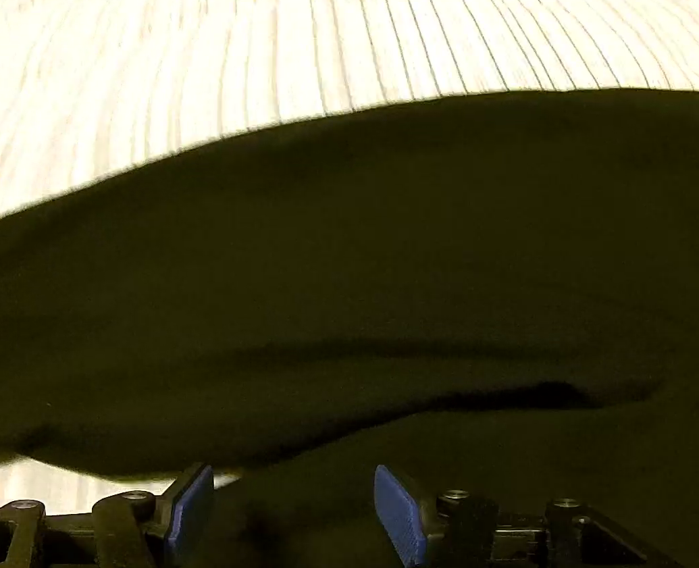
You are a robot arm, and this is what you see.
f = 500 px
Measured from the camera, the farther of the surface at 21,284 and the bed at 290,5 is the bed at 290,5.
The surface at 683,394 is at a depth of 0.205 m.
The surface at 261,326 sits 0.245 m from the camera.
The bed at 290,5 lies at a distance from the surface at 542,333 of about 0.347 m.
Relative to the camera, the surface at 542,333 sits at a depth of 0.226 m.
Weighing the surface at 604,244 against the surface at 202,21 for camera distance, the nearer is the surface at 604,244.
The z-distance from the camera to the surface at 87,265 is 0.282 m.
